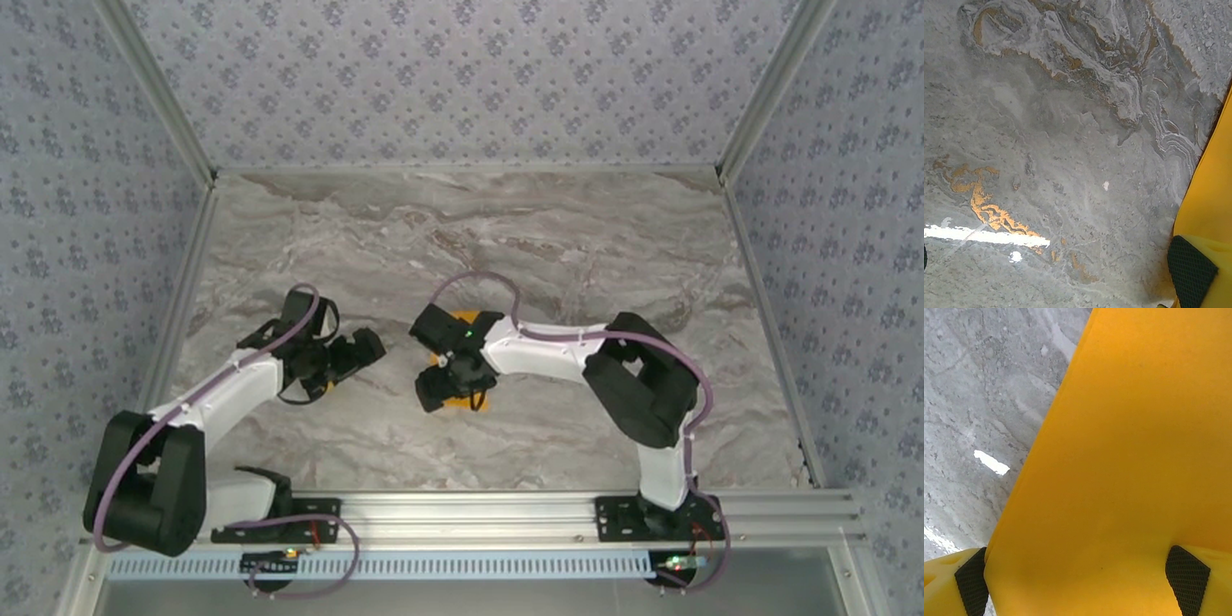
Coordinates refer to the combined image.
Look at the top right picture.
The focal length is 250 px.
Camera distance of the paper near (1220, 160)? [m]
0.188 meters

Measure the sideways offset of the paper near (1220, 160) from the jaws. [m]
Right: 0.131 meters

